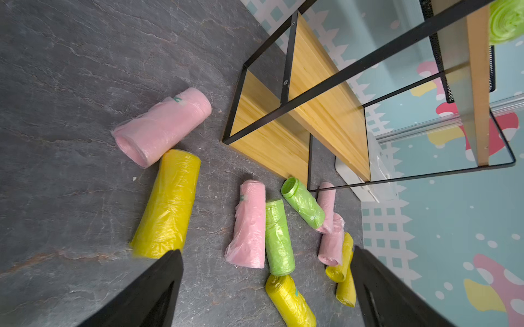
Prompt: A horizontal scan of the image sees the green roll located at column 281, row 259 before the yellow roll located at column 161, row 233. At which edge, left or right, does the scan finish?
Response: left

Prompt: If the arm must approach the yellow roll located at column 161, row 233 from the side without crossing over the green roll located at column 281, row 259 in the image, should it come from the right or left?
Response: left

Prompt: Suppose the pale pink roll located at column 151, row 133 and a cup placed at the exact middle of the image trade positions. Which way does the pale pink roll located at column 151, row 133 travel, left or right?
Response: right

Prompt: If pixel size alone were used to judge real size, would that method overestimate or underestimate the green roll located at column 281, row 259 relative to the yellow roll located at column 161, row 233?
Response: underestimate

Prompt: Which way must the camera pan, right or left, for the pale pink roll located at column 151, row 133 to arrive at the middle of the frame?
Response: left

